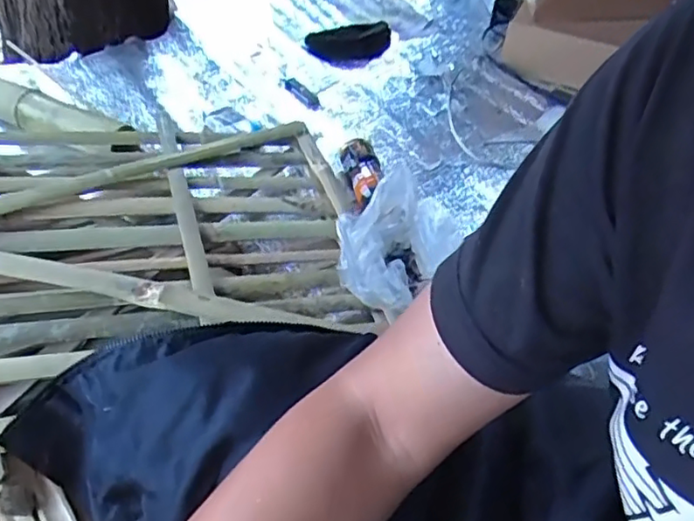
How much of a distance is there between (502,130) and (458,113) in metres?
0.086

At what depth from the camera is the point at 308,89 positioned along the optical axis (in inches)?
43.18

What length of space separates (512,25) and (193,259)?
2.561ft

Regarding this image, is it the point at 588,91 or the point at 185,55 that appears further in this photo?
the point at 185,55

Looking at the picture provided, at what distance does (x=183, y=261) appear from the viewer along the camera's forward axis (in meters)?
0.706

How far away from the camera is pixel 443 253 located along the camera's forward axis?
80.6cm

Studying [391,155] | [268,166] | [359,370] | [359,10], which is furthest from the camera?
[359,10]

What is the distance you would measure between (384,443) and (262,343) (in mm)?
177

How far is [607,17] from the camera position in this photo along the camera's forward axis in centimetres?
113.1

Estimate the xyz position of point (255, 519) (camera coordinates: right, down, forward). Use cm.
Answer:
(-4.8, 13.6, 32.6)

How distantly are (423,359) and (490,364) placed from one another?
3.7cm

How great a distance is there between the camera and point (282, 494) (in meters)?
0.330

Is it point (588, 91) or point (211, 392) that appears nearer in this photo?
point (588, 91)

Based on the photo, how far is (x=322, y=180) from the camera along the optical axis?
0.882 meters

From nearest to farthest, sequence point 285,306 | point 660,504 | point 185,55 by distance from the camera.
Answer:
point 660,504 → point 285,306 → point 185,55

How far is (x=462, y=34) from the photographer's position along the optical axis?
51.70 inches

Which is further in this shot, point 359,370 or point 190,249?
point 190,249

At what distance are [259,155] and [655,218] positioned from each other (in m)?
0.703

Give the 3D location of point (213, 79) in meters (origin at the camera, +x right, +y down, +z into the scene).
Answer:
(-0.229, -0.312, 1.067)

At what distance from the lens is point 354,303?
73.1 centimetres

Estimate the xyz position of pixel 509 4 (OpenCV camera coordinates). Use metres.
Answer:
(0.350, -0.551, 1.338)

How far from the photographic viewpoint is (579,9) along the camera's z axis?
1124mm
